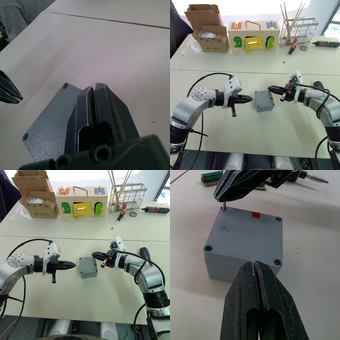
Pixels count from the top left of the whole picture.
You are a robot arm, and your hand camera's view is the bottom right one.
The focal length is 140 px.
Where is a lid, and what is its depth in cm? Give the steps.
Location: (244, 235)
Opposite edges: (210, 232), (282, 246)
Size in pixels = sqrt((282 - 210)**2 + (246 - 232)**2) = 73 px
Real size ~ 7.4 cm
Depth = focal length * real size / size in pixels = 140 * 7.4 / 73 = 14.2 cm
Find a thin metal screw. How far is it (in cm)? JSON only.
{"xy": [223, 206], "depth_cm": 15.9}
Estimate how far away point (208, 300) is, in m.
0.16
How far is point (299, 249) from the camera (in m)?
0.21
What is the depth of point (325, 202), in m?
0.30
